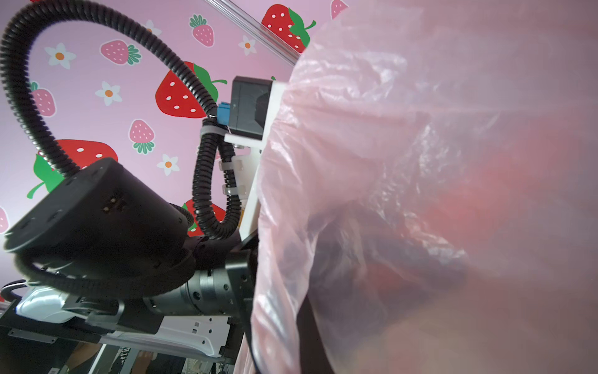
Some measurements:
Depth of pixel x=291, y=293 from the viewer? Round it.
Approx. 7 cm

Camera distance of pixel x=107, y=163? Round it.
Approx. 10 cm

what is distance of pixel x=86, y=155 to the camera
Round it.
Approx. 60 cm

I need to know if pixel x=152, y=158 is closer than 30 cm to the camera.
No

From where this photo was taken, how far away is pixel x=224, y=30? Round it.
Approx. 72 cm

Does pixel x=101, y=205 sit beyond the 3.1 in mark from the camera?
Yes

